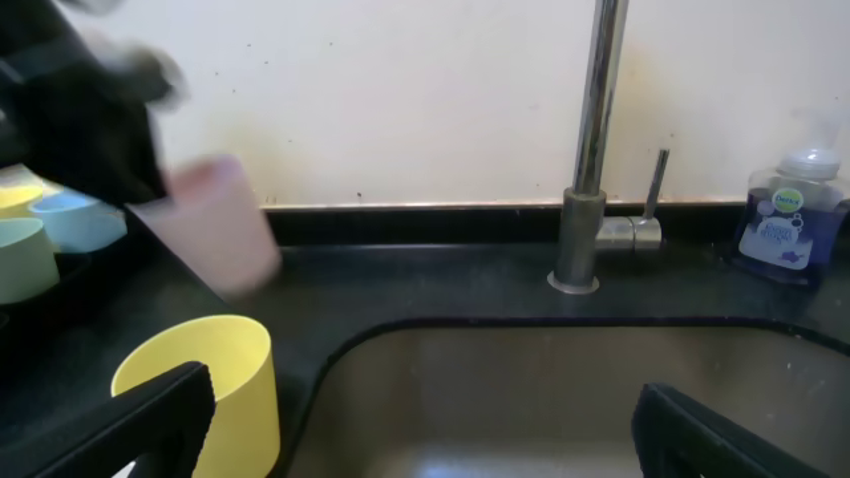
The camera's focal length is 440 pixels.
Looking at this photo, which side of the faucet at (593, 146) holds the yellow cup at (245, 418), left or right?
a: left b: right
a
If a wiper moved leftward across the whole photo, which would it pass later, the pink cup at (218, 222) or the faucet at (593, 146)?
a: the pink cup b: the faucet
a
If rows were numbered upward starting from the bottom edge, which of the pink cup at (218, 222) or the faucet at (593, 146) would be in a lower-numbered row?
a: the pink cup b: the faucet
a
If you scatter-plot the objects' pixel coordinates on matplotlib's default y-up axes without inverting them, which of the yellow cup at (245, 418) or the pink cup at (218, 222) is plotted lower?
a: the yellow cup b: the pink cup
b
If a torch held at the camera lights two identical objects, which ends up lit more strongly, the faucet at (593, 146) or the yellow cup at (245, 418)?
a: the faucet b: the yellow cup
b
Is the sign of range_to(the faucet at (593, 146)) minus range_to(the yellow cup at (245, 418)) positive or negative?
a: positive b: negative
a
